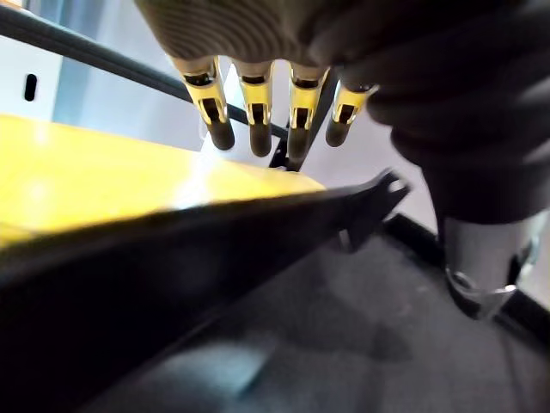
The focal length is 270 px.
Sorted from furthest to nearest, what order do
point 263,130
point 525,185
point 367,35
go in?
point 263,130, point 525,185, point 367,35

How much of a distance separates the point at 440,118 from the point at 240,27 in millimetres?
66

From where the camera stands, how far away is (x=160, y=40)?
0.308ft

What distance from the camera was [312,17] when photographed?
7.1 cm

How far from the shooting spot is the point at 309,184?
17.8cm

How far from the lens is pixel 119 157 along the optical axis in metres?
0.06

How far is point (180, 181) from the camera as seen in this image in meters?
0.06

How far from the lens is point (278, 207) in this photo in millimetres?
75

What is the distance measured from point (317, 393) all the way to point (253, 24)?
11.3 centimetres

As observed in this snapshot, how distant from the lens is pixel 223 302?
7.8 centimetres

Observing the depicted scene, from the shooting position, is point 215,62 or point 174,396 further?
point 215,62

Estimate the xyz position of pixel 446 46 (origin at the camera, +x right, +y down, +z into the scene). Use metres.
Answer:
(0.031, -0.032, 0.050)

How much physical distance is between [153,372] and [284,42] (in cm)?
11.9

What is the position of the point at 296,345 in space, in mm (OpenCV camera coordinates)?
(5, 42, 91)

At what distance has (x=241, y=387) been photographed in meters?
0.08

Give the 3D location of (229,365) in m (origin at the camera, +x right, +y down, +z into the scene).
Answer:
(-0.015, 0.041, 0.077)

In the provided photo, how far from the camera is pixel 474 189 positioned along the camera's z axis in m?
0.08

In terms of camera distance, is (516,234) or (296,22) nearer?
(296,22)

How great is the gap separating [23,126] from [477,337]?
9.98 inches

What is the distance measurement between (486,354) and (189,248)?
21.1cm

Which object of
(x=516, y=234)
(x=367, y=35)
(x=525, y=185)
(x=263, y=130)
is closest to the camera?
(x=367, y=35)

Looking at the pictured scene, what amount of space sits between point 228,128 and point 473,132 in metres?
0.13

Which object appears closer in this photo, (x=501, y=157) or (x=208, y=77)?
(x=501, y=157)
